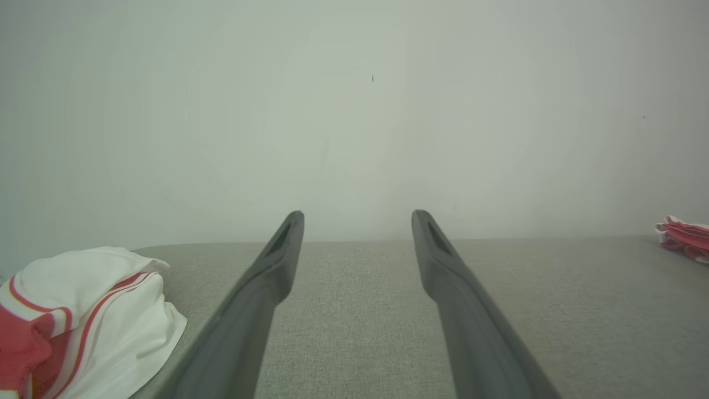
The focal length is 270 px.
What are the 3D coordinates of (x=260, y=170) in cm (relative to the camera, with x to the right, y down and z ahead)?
(-18.7, -8.1, 52.3)

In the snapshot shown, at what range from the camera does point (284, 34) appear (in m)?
0.448

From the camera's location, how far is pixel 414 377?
0.673 feet

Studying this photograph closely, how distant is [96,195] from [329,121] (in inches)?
19.61

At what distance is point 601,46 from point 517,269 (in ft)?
1.584

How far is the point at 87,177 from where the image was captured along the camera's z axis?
1.659 ft

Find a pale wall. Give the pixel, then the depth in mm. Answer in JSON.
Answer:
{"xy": [354, 110], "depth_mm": 495}

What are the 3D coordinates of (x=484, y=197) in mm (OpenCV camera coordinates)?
(275, -30, 572)

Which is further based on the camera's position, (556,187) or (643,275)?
(556,187)

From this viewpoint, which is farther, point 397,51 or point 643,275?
point 397,51

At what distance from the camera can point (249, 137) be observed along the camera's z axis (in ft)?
1.643

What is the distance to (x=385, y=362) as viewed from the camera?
216 mm

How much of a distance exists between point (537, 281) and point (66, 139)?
82.1 centimetres

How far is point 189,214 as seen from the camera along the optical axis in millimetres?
545

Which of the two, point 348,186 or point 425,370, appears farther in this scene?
point 348,186

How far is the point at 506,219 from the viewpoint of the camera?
59.4cm

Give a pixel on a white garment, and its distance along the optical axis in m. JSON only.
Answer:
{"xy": [93, 310], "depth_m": 0.207}

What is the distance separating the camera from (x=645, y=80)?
0.501m

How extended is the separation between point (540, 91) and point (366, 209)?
407 millimetres
